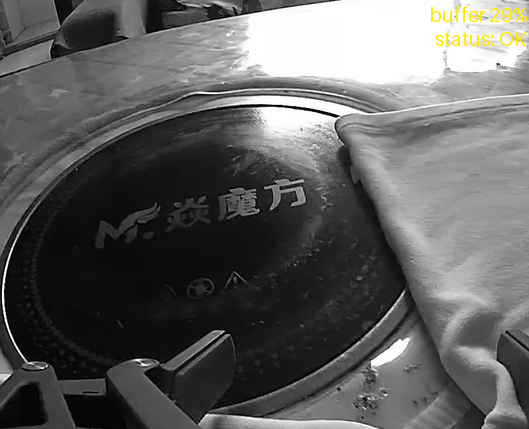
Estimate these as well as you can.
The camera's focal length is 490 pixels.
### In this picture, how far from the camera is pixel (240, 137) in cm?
30.3 cm.

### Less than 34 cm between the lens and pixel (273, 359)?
Yes.

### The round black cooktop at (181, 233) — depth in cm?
24.1 cm.

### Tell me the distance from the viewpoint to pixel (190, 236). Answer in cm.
23.7 cm.

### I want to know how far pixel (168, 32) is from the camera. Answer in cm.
50.8 cm.

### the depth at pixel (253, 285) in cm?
20.5 cm.

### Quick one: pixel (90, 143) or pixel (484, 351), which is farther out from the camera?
Pixel (90, 143).

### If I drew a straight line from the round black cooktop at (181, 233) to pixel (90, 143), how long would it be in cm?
13.8 cm.

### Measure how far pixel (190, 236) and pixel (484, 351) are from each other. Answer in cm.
14.7 cm.

